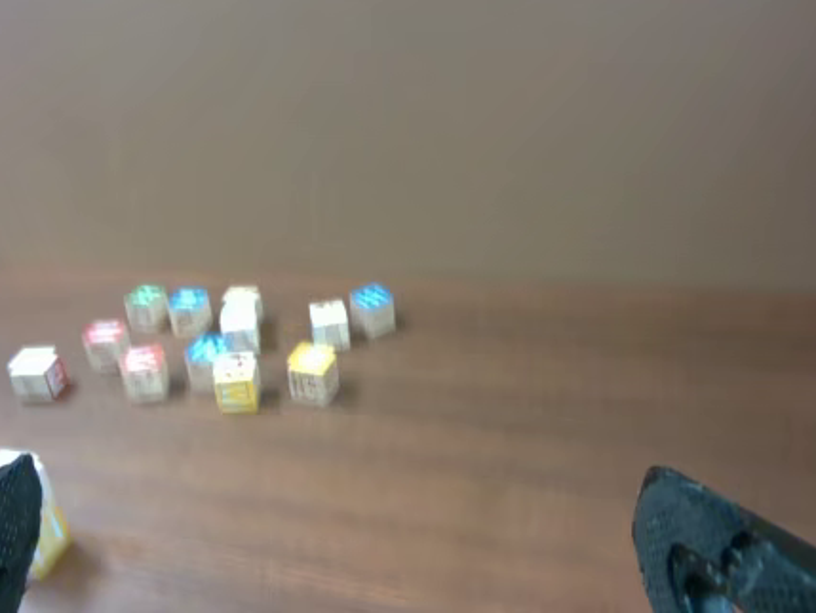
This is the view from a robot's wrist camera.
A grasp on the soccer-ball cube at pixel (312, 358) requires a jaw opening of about 36 mm.
